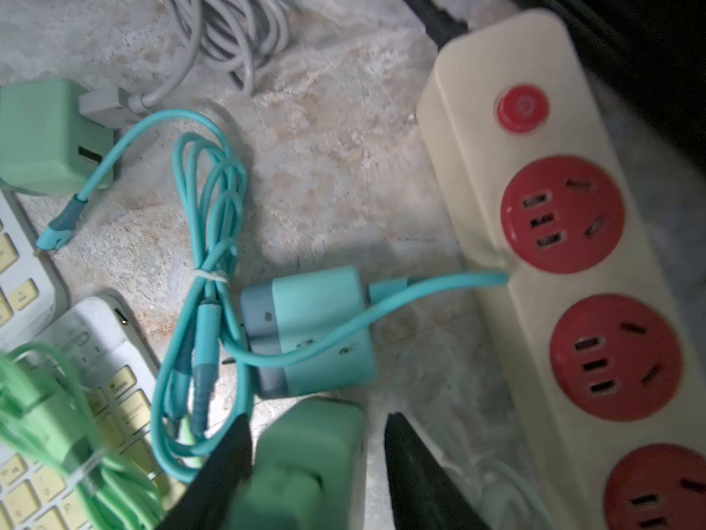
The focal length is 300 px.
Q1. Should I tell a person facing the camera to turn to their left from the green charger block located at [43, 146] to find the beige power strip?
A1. yes

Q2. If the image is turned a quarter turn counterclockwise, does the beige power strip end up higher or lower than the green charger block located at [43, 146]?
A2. higher

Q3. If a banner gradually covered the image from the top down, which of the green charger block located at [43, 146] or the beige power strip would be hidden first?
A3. the beige power strip

